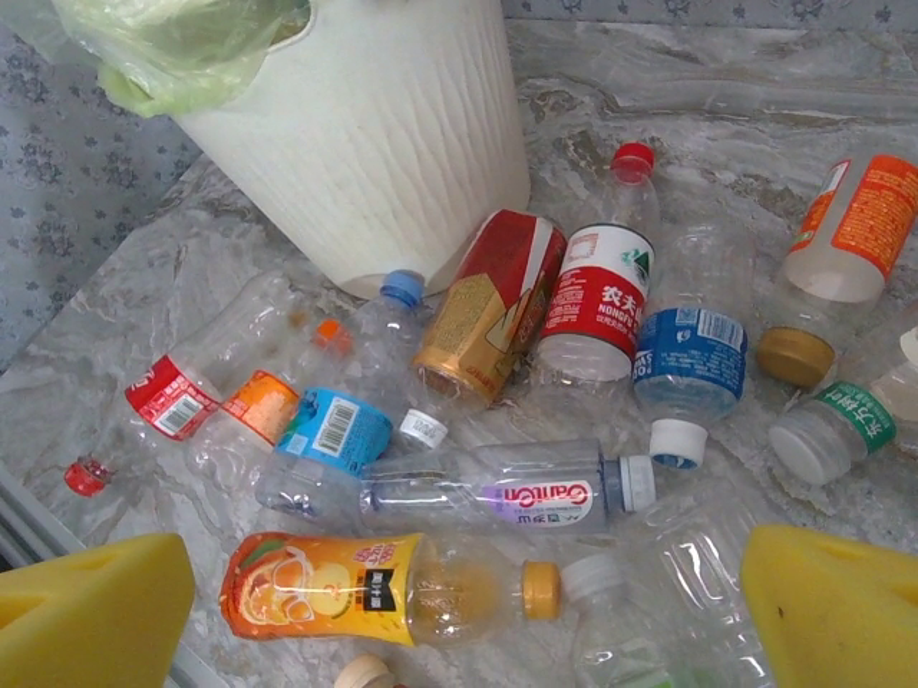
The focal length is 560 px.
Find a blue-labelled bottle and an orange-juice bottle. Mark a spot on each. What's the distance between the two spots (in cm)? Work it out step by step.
Blue-labelled bottle: pixel (693, 343), depth ≈ 32.5 cm
Orange-juice bottle: pixel (409, 588), depth ≈ 30.6 cm
Gap across the image ≈ 21.2 cm
Depth gap = 32.5 − 30.6 = 1.9 cm
Distance = √(gap across the image² + depth gap²) = √(21.2² + 1.9²) = 21.3 cm
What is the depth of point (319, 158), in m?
0.34
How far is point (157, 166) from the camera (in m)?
0.73
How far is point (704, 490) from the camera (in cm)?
34.0
